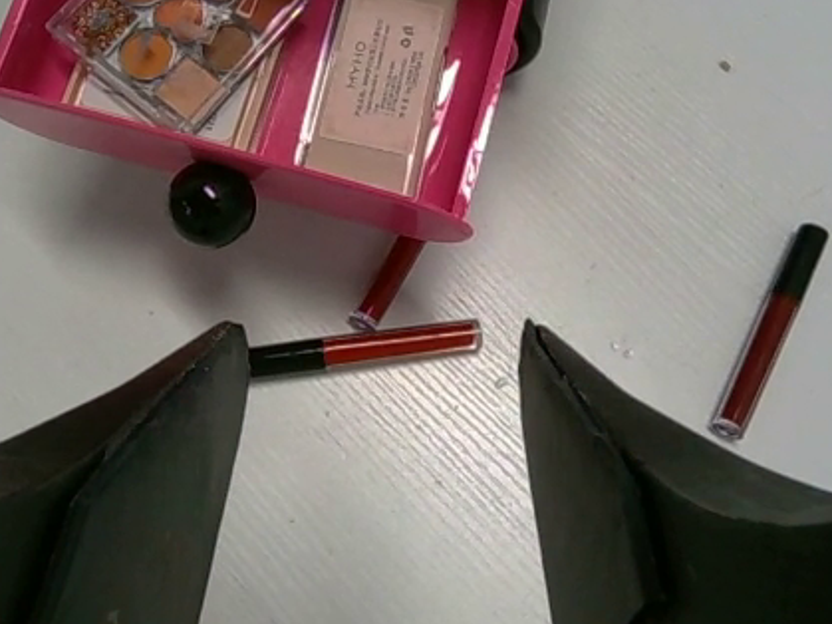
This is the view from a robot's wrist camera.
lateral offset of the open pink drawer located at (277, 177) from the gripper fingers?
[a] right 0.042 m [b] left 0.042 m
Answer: [b]
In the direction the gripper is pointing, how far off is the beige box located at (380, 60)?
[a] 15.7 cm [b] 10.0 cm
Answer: [a]
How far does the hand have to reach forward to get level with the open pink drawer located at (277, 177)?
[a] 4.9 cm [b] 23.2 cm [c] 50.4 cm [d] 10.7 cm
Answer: [d]
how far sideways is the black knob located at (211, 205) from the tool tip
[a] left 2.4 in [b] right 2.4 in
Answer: [a]
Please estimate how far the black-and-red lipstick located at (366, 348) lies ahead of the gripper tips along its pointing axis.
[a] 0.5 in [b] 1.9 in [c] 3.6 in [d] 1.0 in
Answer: [c]
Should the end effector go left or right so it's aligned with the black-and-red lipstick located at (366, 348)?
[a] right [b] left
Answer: [b]
